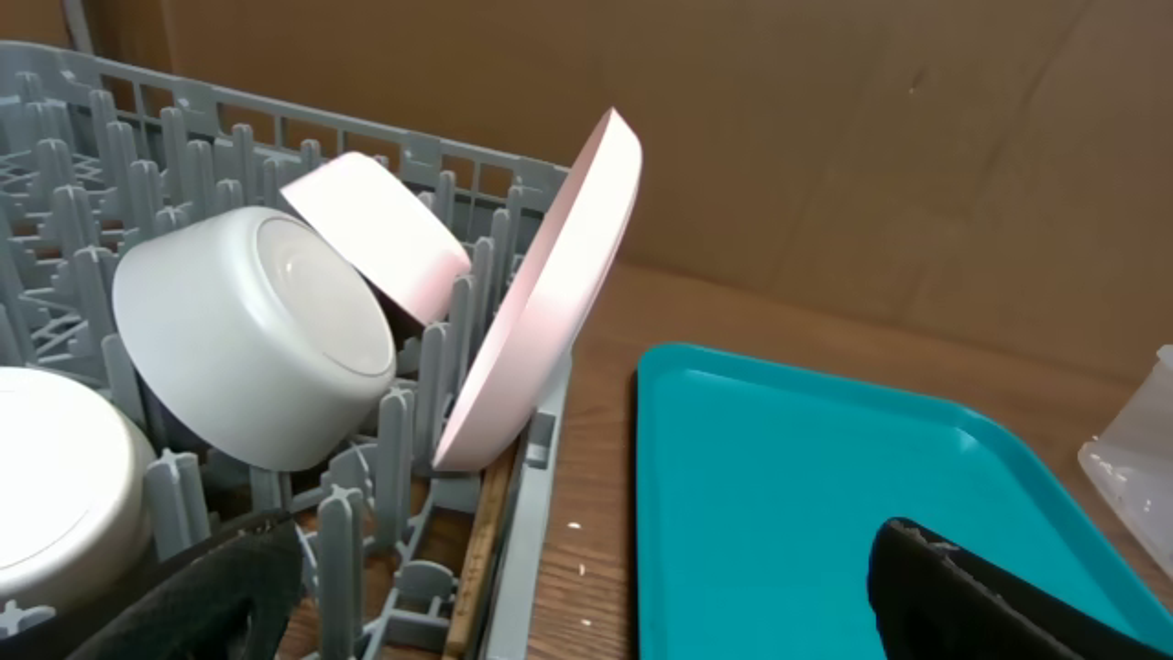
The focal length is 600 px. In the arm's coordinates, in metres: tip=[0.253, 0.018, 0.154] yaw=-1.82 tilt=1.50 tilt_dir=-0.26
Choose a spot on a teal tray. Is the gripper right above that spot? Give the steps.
Teal tray: at (789, 455)
Where the gripper would land: below the picture
Error right in the picture ≈ 0.174 m
Error up in the picture ≈ 0.235 m
Picture right, in the arm's axes = (cos(yaw), sin(yaw)) = (cos(-1.82), sin(-1.82)) = (-0.247, -0.969)
Picture up, in the arm's axes = (-sin(yaw), cos(yaw)) = (0.969, -0.247)
Move = error right × picture right + error up × picture up = 0.174 × (-0.247, -0.969) + 0.235 × (0.969, -0.247) = (0.185, -0.227) m
Goal = tip + move = (0.253, 0.018) + (0.185, -0.227) = (0.438, -0.209) m
Length of the move = √(0.185² + (-0.227)²) = 0.293 m
Lined up (within 0.02 m)? 0.293 ≥ 0.02, so no
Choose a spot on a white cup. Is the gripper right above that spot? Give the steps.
White cup: at (250, 319)
Where the gripper would land: below the picture
Error right in the picture ≈ -0.110 m
Error up in the picture ≈ 0.117 m
Picture right, in the arm's axes = (cos(yaw), sin(yaw)) = (cos(-1.82), sin(-1.82)) = (-0.247, -0.969)
Picture up, in the arm's axes = (-sin(yaw), cos(yaw)) = (0.969, -0.247)
Move = error right × picture right + error up × picture up = -0.110 × (-0.247, -0.969) + 0.117 × (0.969, -0.247) = (0.141, 0.078) m
Goal = tip + move = (0.253, 0.018) + (0.141, 0.078) = (0.394, 0.096) m
Length of the move = √(0.141² + 0.078²) = 0.161 m
Lined up (within 0.02 m)? 0.161 ≥ 0.02, so no
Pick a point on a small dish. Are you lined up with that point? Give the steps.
Small dish: at (556, 285)
Where the gripper would land: below the picture
Error right in the picture ≈ -0.007 m
Error up in the picture ≈ 0.126 m
Picture right, in the arm's axes = (cos(yaw), sin(yaw)) = (cos(-1.82), sin(-1.82)) = (-0.247, -0.969)
Picture up, in the arm's axes = (-sin(yaw), cos(yaw)) = (0.969, -0.247)
Move = error right × picture right + error up × picture up = -0.007 × (-0.247, -0.969) + 0.126 × (0.969, -0.247) = (0.124, -0.024) m
Goal = tip + move = (0.253, 0.018) + (0.124, -0.024) = (0.377, -0.006) m
Length of the move = √(0.124² + (-0.024)²) = 0.126 m
Lined up (within 0.02 m)? 0.126 ≥ 0.02, so no
